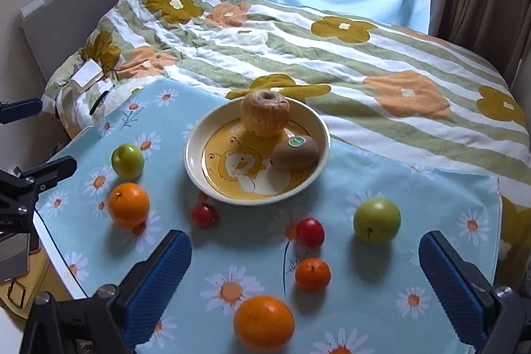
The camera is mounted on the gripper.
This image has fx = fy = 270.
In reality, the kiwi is 4.3 cm wide.
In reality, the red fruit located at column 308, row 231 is 3.1 cm wide.
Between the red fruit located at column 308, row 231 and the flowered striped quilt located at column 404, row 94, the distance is 64.1 cm.
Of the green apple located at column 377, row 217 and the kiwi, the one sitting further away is the kiwi.
